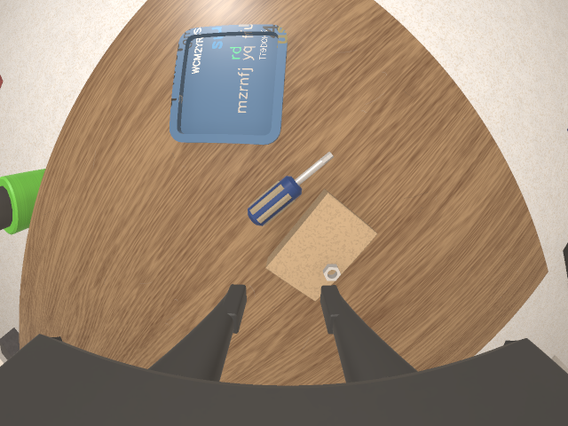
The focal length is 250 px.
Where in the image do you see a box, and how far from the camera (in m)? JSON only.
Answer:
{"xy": [319, 245], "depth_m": 0.205}

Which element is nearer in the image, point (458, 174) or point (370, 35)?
point (370, 35)

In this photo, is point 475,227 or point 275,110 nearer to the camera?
point 275,110

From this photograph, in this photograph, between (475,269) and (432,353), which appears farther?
(432,353)

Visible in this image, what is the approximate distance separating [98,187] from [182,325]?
0.181 metres

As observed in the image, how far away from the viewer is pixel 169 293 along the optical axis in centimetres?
24.9

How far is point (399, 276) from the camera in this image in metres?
0.237

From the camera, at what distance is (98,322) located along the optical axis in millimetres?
269

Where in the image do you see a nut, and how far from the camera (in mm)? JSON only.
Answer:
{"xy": [334, 275], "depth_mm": 208}

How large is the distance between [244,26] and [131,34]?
0.414 ft

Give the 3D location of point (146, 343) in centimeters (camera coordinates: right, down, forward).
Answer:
(-18.1, 17.2, 27.1)

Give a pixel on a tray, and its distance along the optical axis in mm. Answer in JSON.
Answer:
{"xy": [229, 84], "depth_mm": 195}

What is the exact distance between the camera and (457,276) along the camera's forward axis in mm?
237

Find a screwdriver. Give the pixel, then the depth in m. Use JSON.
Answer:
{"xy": [281, 195], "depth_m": 0.200}

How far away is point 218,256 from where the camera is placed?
23.6cm

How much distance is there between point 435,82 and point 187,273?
31.0 cm

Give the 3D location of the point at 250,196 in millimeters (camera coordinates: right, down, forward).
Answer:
(-29, -14, 221)

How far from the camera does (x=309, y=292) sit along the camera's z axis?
0.709 ft

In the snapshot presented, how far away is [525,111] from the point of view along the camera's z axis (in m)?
0.722

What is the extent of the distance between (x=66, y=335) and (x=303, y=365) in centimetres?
39.8

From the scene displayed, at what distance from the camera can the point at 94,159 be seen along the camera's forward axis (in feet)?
0.707
